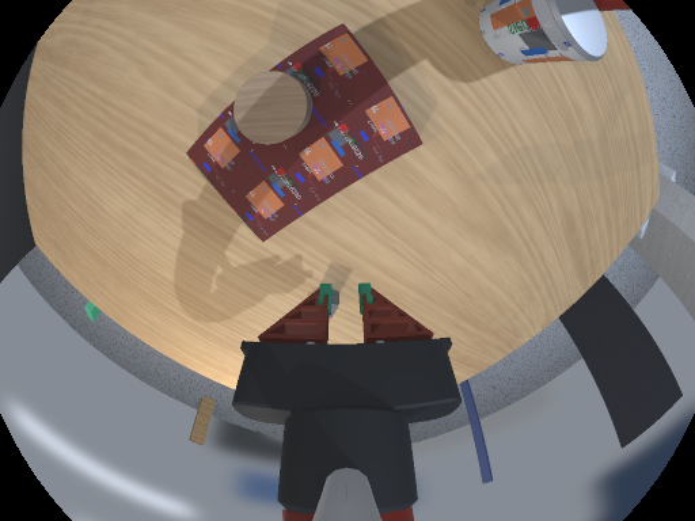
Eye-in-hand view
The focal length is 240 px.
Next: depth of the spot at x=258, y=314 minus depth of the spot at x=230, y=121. 17.9 centimetres
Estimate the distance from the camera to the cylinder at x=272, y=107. 14.4 centimetres
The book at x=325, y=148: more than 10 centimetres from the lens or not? Yes
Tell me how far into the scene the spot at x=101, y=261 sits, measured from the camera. 29.0 centimetres
